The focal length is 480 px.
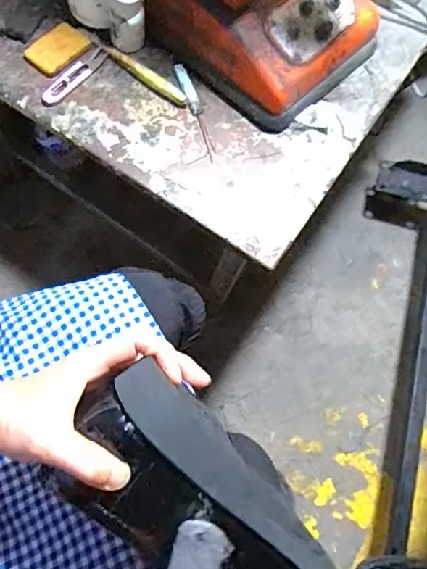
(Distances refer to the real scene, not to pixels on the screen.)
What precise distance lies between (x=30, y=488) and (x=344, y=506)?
598 mm

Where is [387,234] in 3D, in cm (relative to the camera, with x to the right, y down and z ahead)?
(32.5, -10.2, 97.5)

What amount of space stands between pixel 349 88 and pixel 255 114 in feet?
0.41

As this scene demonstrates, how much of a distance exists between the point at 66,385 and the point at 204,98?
0.41m

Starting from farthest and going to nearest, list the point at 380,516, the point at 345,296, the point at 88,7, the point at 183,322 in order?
the point at 345,296, the point at 380,516, the point at 88,7, the point at 183,322

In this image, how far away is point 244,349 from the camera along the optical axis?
87.4cm

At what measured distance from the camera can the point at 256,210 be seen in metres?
0.53

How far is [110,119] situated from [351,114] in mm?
282

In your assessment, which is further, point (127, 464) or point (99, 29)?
point (99, 29)

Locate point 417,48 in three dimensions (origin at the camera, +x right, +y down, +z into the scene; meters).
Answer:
(0.248, -0.294, 0.614)

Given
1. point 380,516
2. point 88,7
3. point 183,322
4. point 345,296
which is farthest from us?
point 345,296

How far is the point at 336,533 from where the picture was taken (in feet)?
2.67

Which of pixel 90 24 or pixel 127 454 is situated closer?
pixel 127 454

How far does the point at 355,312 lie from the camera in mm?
925

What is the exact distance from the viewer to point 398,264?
96.7 centimetres

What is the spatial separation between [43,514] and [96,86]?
0.46 m

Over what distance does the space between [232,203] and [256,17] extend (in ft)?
0.65

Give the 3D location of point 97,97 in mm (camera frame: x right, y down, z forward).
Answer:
(-140, -227, 552)

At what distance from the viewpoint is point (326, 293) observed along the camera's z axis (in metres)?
0.93

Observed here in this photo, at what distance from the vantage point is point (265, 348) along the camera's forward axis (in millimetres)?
881

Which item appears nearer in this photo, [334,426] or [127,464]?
[127,464]

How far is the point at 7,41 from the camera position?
56.3cm

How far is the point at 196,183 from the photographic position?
53.6cm
